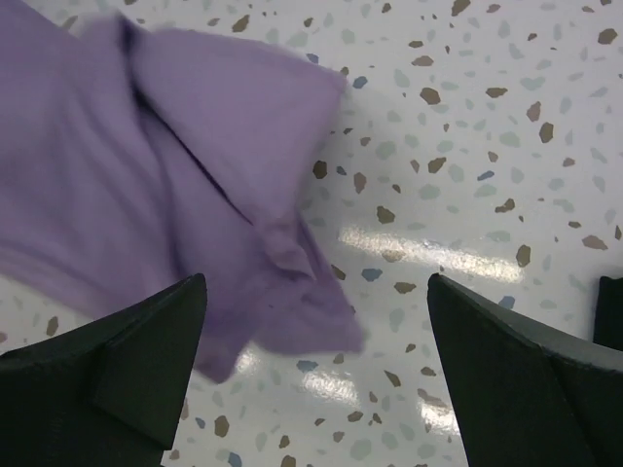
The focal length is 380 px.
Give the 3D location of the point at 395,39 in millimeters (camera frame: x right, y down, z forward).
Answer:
(78, -204, 387)

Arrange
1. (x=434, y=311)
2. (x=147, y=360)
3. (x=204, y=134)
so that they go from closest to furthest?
(x=147, y=360)
(x=434, y=311)
(x=204, y=134)

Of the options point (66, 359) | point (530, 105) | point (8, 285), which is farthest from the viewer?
point (8, 285)

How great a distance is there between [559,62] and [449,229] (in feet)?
0.639

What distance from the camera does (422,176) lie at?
363 millimetres

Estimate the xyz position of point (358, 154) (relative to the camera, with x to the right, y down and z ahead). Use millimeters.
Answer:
(38, -83, 374)

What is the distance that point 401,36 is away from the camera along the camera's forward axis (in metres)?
0.387

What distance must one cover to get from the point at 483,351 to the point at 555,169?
31.7 cm

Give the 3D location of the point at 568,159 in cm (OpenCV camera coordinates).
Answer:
(23.0, -7.4, 34.8)

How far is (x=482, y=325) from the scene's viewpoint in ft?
0.329

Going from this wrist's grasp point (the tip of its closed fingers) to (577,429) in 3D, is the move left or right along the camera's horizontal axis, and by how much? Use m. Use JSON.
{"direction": "right", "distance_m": 0.045}

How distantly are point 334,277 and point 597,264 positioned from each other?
23.2 cm

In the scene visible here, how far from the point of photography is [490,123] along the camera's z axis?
362mm

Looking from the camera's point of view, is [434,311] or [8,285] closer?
[434,311]

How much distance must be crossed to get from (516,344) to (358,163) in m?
0.305

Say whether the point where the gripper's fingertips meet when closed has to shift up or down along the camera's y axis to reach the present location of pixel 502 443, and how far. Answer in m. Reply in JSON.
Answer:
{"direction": "down", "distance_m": 0.031}

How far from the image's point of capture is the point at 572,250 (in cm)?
33.6

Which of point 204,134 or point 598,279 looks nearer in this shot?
point 204,134

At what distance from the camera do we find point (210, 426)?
1.154ft

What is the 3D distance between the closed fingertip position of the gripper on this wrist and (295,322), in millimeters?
207

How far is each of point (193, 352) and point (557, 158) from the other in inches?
14.15

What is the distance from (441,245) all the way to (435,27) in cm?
22.2

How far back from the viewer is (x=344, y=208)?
14.46 inches

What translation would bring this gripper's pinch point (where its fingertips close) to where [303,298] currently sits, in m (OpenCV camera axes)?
(-0.013, 0.035, 0.197)

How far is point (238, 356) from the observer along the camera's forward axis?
13.89 inches

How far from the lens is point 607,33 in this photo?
1.184 ft

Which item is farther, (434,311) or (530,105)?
(530,105)
